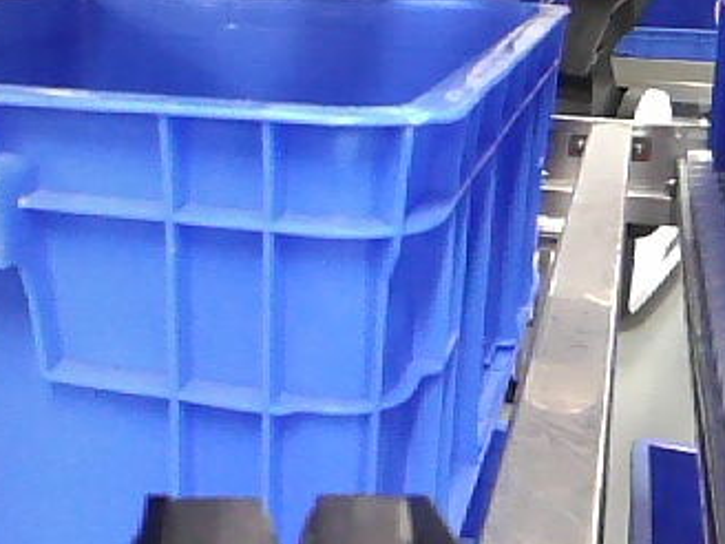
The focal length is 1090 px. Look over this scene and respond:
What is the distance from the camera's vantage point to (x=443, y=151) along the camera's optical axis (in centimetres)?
28.2

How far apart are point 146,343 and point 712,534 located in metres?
0.29

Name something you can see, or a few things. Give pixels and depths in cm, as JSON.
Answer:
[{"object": "metal rail", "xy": [575, 381], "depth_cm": 49.5}, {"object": "large blue box", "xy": [89, 270], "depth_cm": 28.6}]

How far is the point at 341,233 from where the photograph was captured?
0.880 ft

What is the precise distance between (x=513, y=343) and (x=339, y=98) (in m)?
0.22

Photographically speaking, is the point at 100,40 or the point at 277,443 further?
the point at 100,40

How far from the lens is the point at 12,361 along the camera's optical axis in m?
0.31

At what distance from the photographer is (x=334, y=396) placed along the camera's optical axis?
0.944 ft

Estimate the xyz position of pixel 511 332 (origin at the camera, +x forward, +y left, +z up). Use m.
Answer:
(0.531, -0.071, -0.029)

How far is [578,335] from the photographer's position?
21.48 inches

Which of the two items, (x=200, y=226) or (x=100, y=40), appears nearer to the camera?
(x=200, y=226)

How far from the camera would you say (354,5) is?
25.42 inches

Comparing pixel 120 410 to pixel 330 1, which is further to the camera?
pixel 330 1

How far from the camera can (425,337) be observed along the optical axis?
1.012ft

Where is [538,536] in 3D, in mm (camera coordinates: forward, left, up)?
(369, -58, -88)

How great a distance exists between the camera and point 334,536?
103mm

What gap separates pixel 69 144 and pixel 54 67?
0.43 metres

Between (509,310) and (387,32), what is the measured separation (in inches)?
8.38
